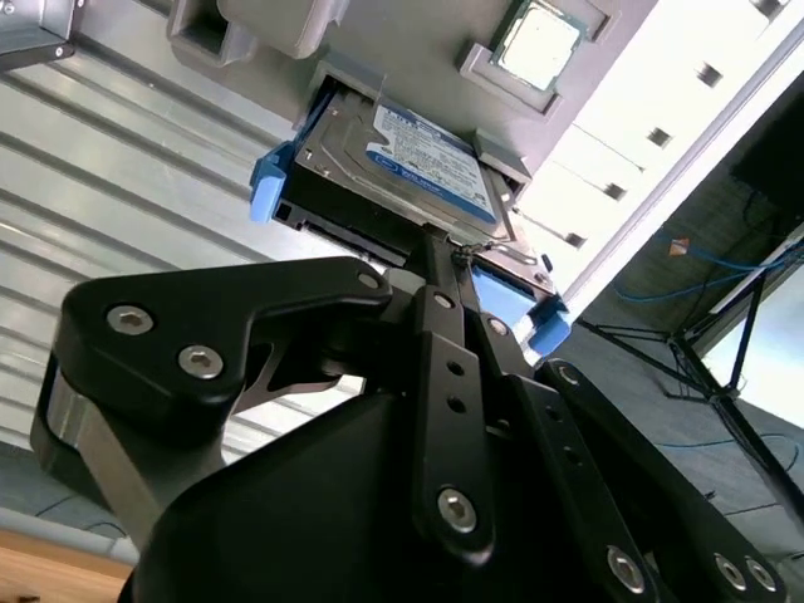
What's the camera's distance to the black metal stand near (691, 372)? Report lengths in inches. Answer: Close to 45.7in.
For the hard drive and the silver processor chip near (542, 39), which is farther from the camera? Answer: The silver processor chip is the farther one.
